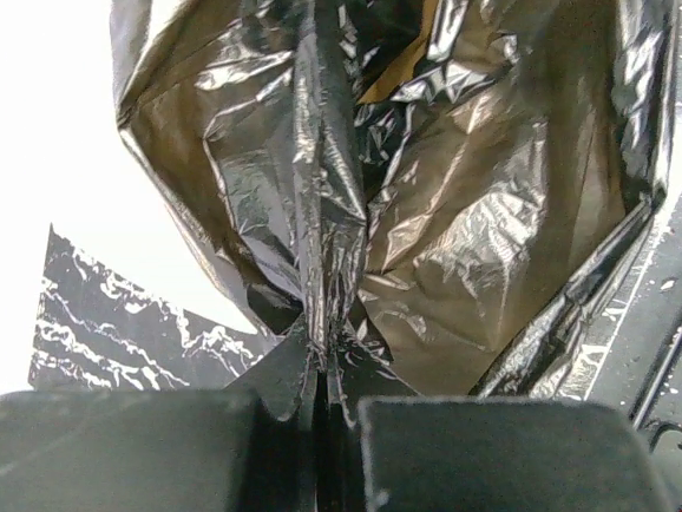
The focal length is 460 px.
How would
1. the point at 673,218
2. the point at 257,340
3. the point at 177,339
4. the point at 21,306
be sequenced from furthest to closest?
the point at 21,306, the point at 177,339, the point at 257,340, the point at 673,218

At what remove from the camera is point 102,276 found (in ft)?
2.039

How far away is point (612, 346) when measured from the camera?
0.373 metres

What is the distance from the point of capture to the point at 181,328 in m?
0.566

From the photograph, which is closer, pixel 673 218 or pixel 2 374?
pixel 673 218

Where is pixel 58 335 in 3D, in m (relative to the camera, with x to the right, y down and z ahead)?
(-0.423, 0.119, 0.672)

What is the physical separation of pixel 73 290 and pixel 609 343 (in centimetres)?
66.2

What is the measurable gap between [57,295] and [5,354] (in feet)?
0.396

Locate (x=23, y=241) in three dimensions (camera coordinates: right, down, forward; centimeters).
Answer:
(-45.0, -2.1, 63.4)

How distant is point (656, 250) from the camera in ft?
1.168

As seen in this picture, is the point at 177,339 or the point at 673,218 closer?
the point at 673,218

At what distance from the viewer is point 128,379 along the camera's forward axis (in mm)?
616

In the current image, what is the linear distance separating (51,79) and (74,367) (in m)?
0.404

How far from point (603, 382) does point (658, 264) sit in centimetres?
10.4

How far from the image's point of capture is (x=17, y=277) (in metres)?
0.645

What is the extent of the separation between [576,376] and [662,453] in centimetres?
7.8

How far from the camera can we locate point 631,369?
0.369m

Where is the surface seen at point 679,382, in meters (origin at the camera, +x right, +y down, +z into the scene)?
(0.258, 0.097, 0.354)

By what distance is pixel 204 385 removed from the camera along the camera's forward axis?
558 millimetres

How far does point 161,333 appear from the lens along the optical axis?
22.90 inches

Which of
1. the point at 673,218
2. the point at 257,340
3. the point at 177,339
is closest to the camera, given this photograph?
the point at 673,218

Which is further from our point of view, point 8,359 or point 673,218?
point 8,359
